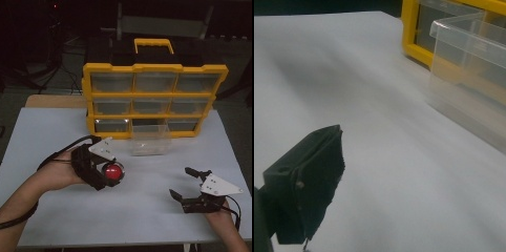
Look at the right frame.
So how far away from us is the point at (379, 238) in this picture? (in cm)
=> About 15.5 cm from the camera.
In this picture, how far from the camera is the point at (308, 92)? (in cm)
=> 29.2 cm or so.
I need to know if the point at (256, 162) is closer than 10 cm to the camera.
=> no
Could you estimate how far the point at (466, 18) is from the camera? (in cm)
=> Close to 24.0 cm.
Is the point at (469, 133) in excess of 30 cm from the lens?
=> no
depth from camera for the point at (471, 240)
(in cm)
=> It's roughly 15.4 cm from the lens.
